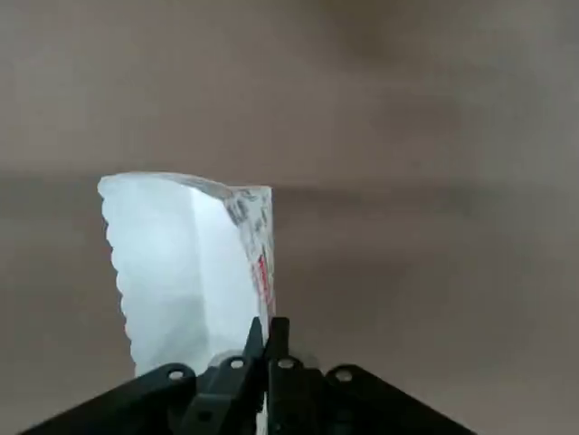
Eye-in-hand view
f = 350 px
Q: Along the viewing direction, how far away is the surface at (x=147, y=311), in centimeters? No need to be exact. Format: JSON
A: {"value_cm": 19}
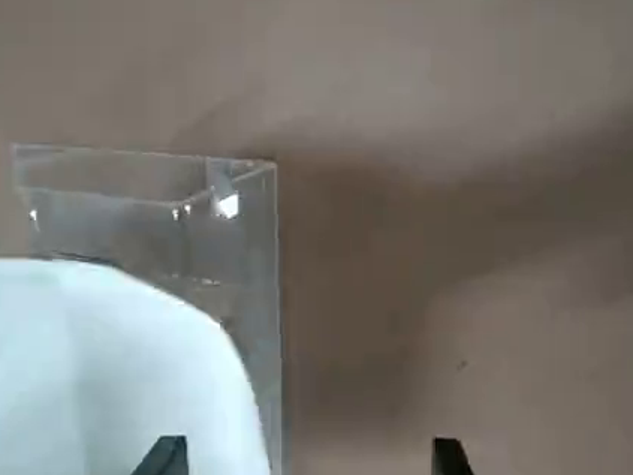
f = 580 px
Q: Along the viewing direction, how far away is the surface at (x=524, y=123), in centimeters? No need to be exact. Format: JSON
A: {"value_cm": 22}
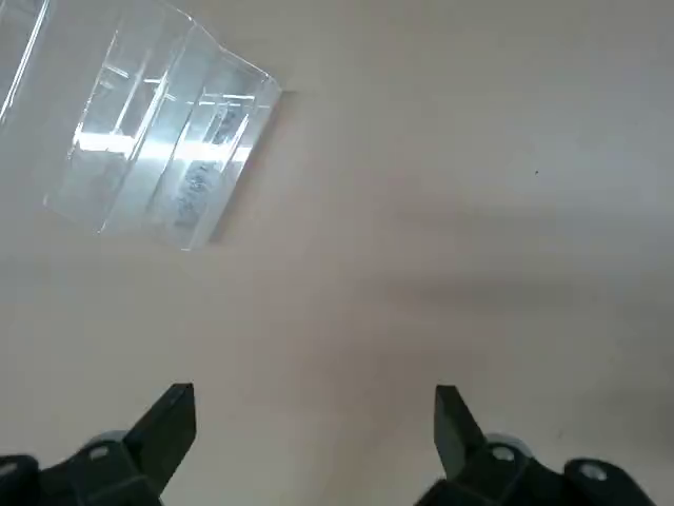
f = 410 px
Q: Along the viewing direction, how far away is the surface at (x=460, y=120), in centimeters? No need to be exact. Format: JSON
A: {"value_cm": 54}
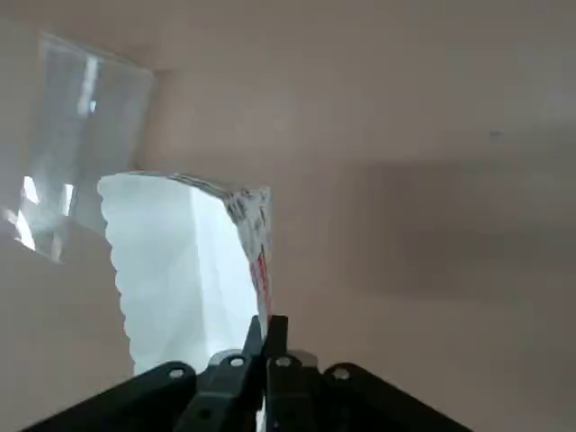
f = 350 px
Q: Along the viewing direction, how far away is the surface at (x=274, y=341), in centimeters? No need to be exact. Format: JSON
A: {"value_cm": 13}
